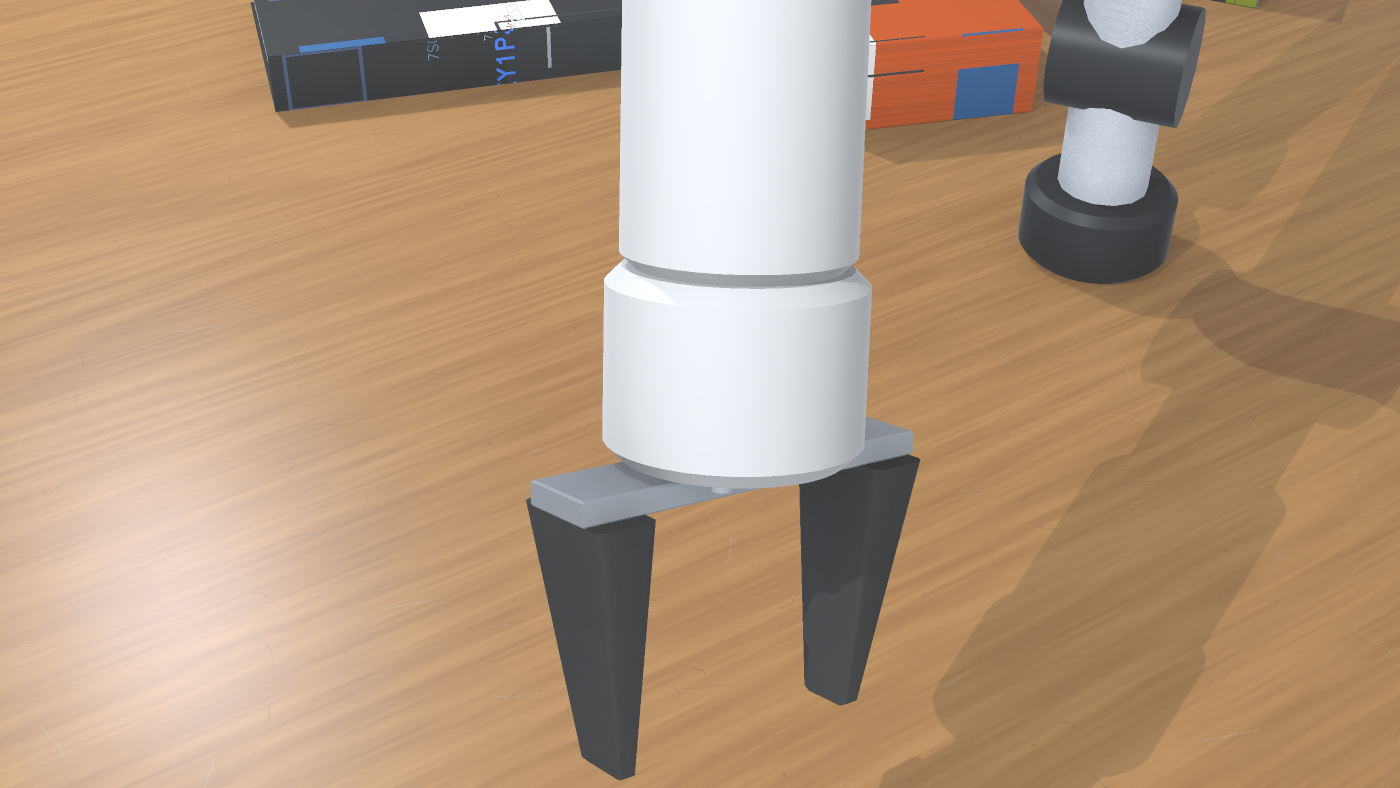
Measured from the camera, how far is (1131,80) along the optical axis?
765mm

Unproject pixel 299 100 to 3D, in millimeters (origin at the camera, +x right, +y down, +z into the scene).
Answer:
(-208, -152, 941)

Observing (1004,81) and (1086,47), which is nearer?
(1086,47)

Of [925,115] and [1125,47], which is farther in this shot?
[925,115]

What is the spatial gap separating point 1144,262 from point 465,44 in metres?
0.370

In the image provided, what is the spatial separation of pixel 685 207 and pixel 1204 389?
0.443m

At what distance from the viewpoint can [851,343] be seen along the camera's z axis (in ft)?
1.277

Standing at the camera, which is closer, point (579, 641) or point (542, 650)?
point (579, 641)

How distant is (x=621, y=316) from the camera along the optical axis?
1.277 feet

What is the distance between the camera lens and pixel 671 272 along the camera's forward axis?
381 mm

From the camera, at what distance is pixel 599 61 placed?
978mm

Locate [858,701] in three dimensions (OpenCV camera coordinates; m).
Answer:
(0.054, 0.105, 0.616)

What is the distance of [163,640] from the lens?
2.081ft

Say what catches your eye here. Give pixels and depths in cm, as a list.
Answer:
- book (427,45): 94.3 cm

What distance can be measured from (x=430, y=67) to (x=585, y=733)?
1.995ft

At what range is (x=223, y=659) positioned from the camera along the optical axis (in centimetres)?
62.8

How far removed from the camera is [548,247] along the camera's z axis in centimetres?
84.1

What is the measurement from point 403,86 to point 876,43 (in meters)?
0.249
